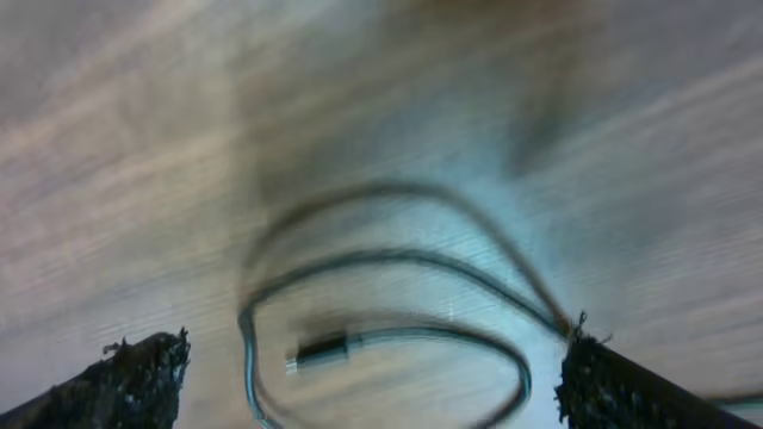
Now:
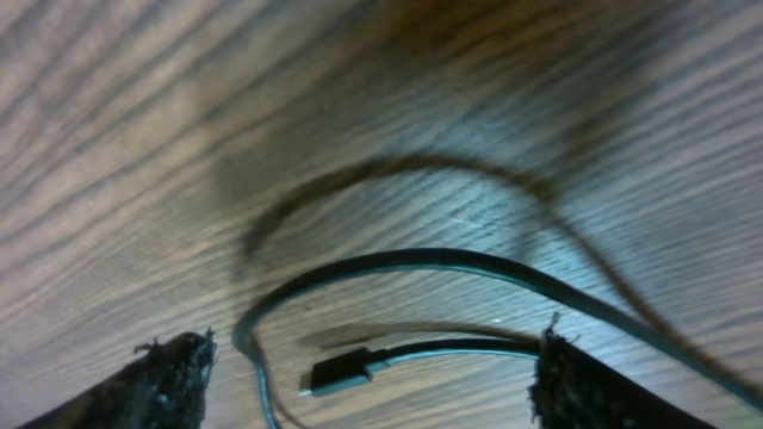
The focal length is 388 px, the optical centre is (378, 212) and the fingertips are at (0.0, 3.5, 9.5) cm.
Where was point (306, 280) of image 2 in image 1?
[309, 270]
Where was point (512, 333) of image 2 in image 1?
[464, 325]
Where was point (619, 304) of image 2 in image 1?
[541, 309]
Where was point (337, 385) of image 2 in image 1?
[321, 359]
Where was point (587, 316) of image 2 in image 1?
[519, 316]
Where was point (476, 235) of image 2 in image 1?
[442, 244]
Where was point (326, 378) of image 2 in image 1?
[311, 351]
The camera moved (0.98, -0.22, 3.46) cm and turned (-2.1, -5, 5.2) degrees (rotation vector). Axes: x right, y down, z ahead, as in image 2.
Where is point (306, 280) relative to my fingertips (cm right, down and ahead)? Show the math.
Same point in image 1: (309, 270)
Lens distortion: small
Corrected for the turn = (309, 270) rotated by (2.1, 5, -5.2) degrees = (348, 259)
Parallax in x = 348 - 306 = 42 px
Pixels from centre = 348 - 378 = -30 px
Depth = (focal length * move right - pixels from centre * move ahead) / parallax = (388 * 0.98 - (-30) * 3.46) / 42 = (380.24 - (-103.8)) / 42 = 484.04 / 42 = 11.5 cm
Right of the camera = (x - centre x) * depth / focal length = (306 - 378) * 11.5 / 388 = -2.1 cm
Down from the camera = (y - centre y) * depth / focal length = (280 - 212) * 11.5 / 388 = 2.0 cm
From the fingertips = (right, down, depth) - fingertips = (-2.1, 2.0, 11.5) - (0.0, 3.5, 9.5) = (-2.1, -1.5, 2.0) cm
Between the fingers? no
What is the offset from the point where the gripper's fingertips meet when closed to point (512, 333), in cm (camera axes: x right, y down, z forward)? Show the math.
Same point in image 1: (464, 325)
Lens distortion: small
Corrected for the turn = (464, 325) rotated by (2.1, 5, -5.2) degrees = (509, 302)
Parallax in y = 302 - 333 = -31 px
Pixels from centre = 302 - 212 = 90 px
Depth = (focal length * move down - pixels from centre * move ahead) / parallax = (388 * (-0.22) - 90 * 3.46) / (-31) = (-85.36 - 311.4) / (-31) = -396.76 / (-31) = 12.8 cm
Right of the camera = (x - centre x) * depth / focal length = (512 - 378) * 12.8 / 388 = 4.4 cm
Down from the camera = (y - centre y) * depth / focal length = (333 - 212) * 12.8 / 388 = 4.0 cm
From the fingertips = (right, down, depth) - fingertips = (4.4, 4.0, 12.8) - (0.0, 3.5, 9.5) = (4.4, 0.5, 3.3) cm
Between the fingers? no
